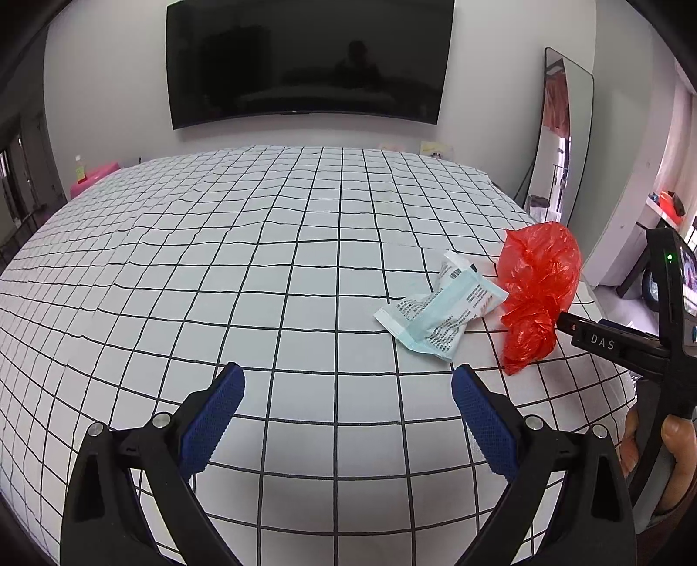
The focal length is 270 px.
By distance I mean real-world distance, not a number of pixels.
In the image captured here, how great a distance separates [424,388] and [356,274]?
130 millimetres

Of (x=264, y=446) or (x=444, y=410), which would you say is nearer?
(x=264, y=446)

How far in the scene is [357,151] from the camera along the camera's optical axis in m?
0.56

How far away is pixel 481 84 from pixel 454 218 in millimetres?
1221

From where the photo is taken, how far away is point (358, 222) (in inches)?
13.13

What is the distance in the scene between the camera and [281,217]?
332 mm

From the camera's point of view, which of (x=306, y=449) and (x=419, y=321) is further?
(x=419, y=321)

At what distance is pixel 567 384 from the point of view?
18.1 cm

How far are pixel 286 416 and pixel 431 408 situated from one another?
10.2cm

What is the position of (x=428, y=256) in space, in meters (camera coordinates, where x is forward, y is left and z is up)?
(0.291, -0.090, 0.040)

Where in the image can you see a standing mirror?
(562, 135)

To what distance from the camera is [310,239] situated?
29.9cm

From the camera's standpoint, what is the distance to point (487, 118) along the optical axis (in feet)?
3.49

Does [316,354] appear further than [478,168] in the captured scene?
No

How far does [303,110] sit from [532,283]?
1.28 meters

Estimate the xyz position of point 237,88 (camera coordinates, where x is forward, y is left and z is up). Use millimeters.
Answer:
(933, 542, 991)

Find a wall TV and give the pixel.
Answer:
(305,61)

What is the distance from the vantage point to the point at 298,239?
0.30m

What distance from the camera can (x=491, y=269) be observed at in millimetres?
288
